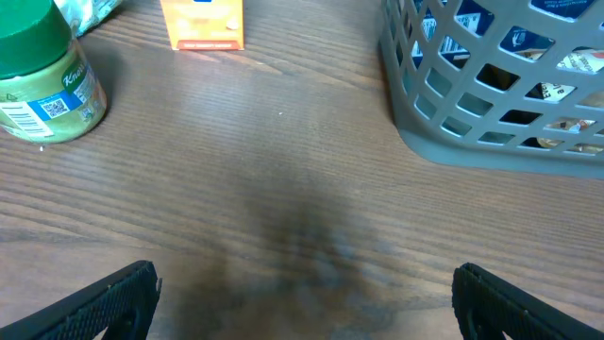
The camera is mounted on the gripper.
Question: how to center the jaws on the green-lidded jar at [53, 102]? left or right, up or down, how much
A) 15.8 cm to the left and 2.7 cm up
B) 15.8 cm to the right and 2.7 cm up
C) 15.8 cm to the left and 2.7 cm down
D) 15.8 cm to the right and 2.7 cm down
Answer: A) 15.8 cm to the left and 2.7 cm up

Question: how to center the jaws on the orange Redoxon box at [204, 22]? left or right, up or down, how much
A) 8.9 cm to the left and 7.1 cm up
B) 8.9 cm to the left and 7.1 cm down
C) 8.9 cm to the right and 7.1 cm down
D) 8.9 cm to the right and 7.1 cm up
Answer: A) 8.9 cm to the left and 7.1 cm up

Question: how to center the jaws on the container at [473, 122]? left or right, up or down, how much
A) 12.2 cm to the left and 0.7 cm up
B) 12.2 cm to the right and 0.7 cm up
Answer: B) 12.2 cm to the right and 0.7 cm up

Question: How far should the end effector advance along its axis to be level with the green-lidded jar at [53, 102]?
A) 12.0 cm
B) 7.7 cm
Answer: A) 12.0 cm

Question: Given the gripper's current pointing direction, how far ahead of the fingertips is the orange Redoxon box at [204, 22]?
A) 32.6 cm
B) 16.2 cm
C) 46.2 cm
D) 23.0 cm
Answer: D) 23.0 cm

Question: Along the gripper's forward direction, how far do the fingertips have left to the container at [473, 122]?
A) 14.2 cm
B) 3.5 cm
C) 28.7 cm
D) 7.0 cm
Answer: A) 14.2 cm

